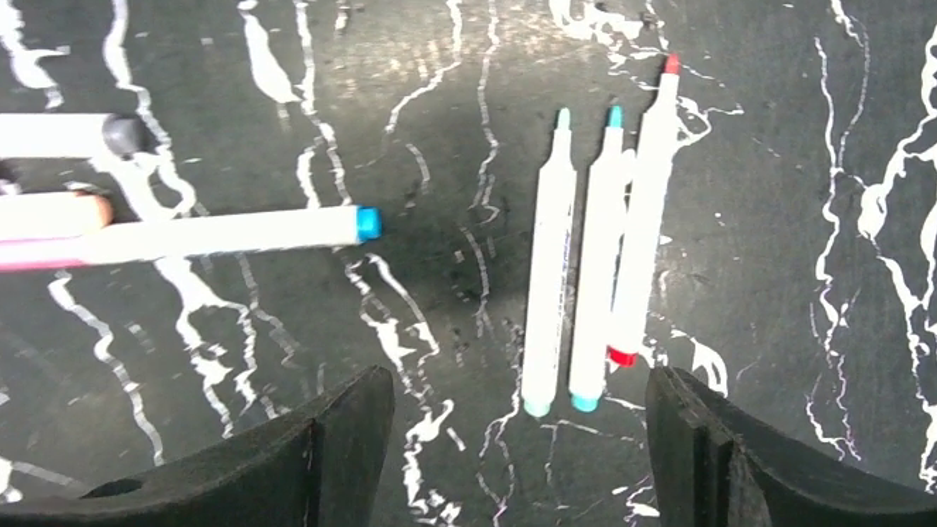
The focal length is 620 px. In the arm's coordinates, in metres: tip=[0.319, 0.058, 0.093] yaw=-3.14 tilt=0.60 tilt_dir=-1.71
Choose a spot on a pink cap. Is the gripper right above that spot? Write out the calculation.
Pink cap: pixel (37, 253)
Spot straight below the gripper: (502, 292)
Gap right in the picture ≈ -0.148 m
Gap up in the picture ≈ 0.021 m
Picture right, in the arm's axes = (cos(yaw), sin(yaw)) = (cos(-3.14), sin(-3.14)) = (-1.000, -0.002)
Picture up, in the arm's axes = (-sin(yaw), cos(yaw)) = (0.002, -1.000)
Move = gap right * picture right + gap up * picture up = -0.148 * (-1.000, -0.002) + 0.021 * (0.002, -1.000) = (0.148, -0.021) m
Goal = tip + move = (0.319, 0.058) + (0.148, -0.021) = (0.467, 0.037) m
Distance to move = sqrt(0.148^2 + (-0.021)^2) = 0.149 m
Lined up (within 0.02 m)? 0.149 >= 0.02, so no
